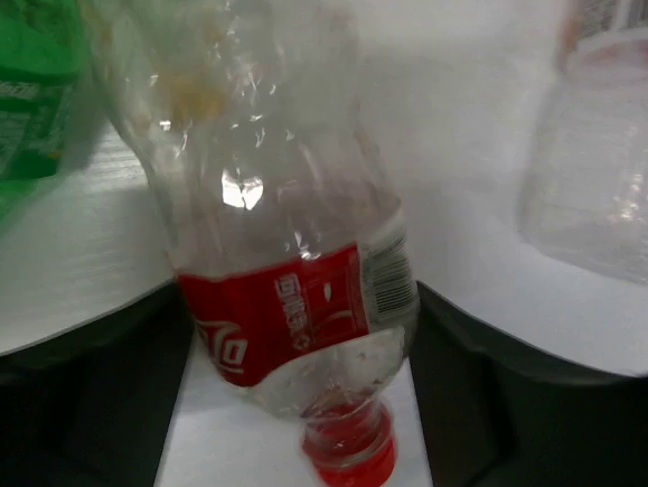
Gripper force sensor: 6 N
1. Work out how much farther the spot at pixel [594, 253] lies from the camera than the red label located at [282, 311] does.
Around 7.7 centimetres, I think.
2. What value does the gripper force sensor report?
6 N
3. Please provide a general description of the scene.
A clear, crumpled plastic bottle with a red label and a red cap lies between two dark gripper fingers above a pale surface. Part of a green object with a printed label is visible on the left, and part of another clear container is visible on the right.
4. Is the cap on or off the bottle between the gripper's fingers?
The cap is on.
